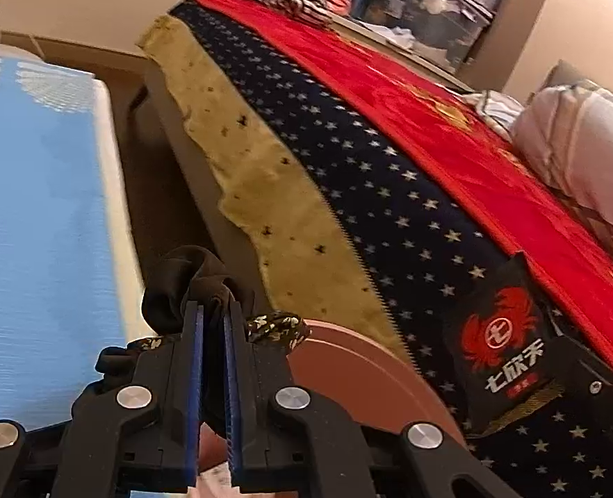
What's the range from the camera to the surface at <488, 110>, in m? 1.245 m
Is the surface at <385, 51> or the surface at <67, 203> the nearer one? The surface at <67, 203>
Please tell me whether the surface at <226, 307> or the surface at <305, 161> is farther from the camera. The surface at <305, 161>
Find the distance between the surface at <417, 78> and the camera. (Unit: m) 1.160 m
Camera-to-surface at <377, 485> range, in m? 0.073 m
